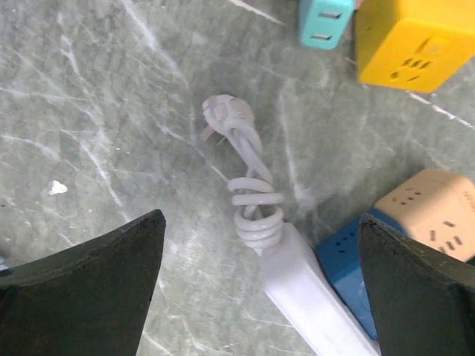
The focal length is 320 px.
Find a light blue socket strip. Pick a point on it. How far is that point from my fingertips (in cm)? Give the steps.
Where the fingertips would meet: at (261, 218), depth ~ 14.9 cm
Light blue socket strip: at (324, 14), depth ~ 19.1 cm
Forward = object depth - fingertip depth = 19.1 - 14.9 = 4.2 cm
Right of the fingertips ~ 3.6 cm
Down from the fingertips ~ -11.7 cm
Distance = sqrt(forward**2 + right**2 + down**2) = sqrt(4.2**2 + 3.6**2 + (-11.7)**2) = 12.9 cm
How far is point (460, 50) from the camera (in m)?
0.19
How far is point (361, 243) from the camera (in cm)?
14.1
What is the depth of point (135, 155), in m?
0.24
